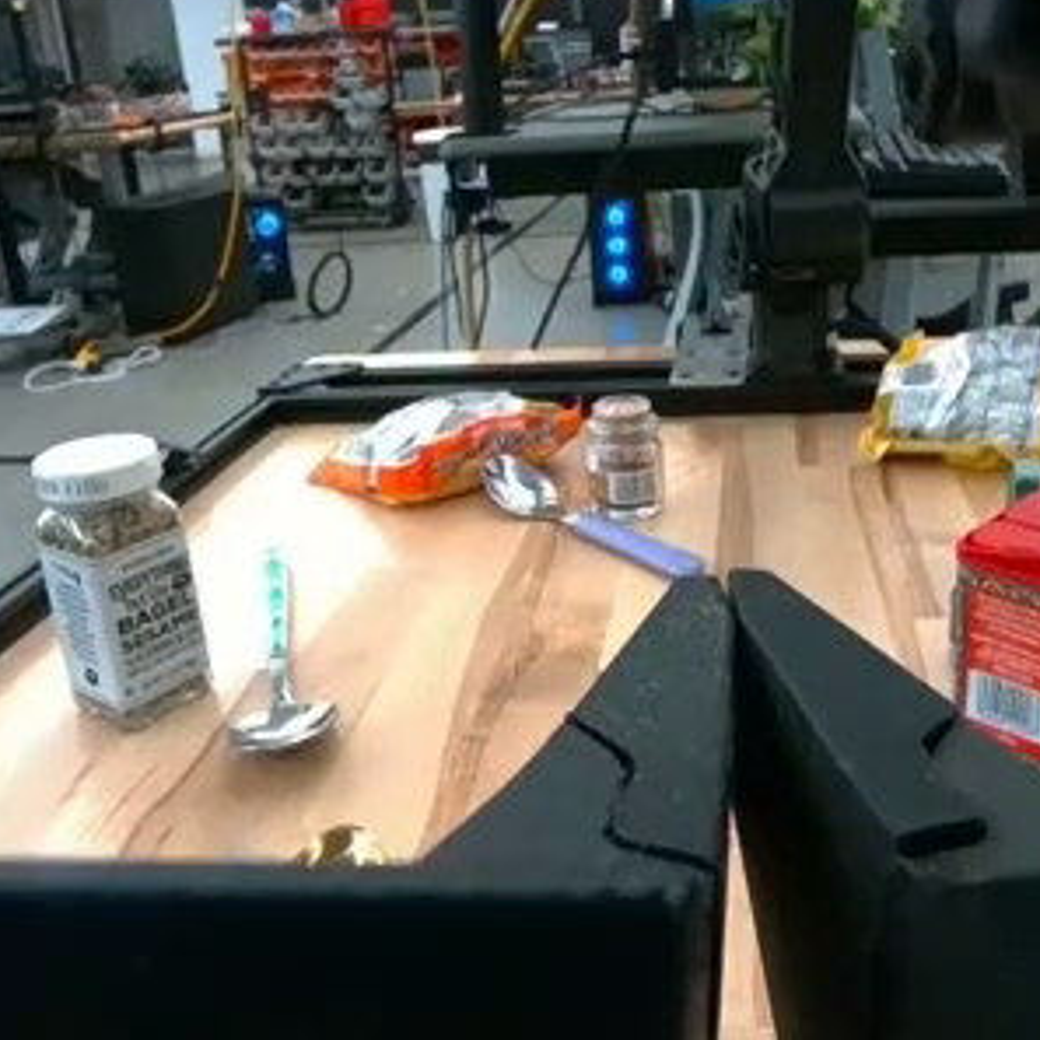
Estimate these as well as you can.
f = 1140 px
### From the camera's view, does putting your hand on the right side of the light-blue handle at pixel (632, 551) and pushing move the light-blue handle at pixel (632, 551) toward the small spice jar at pixel (110, 530)?
A. yes B. no
A. yes

### With a horizontal ruler's zero at the left edge of the photo, which has the smaller reading, the light-blue handle at pixel (632, 551) or the small spice jar at pixel (110, 530)?
A. the light-blue handle B. the small spice jar
B. the small spice jar

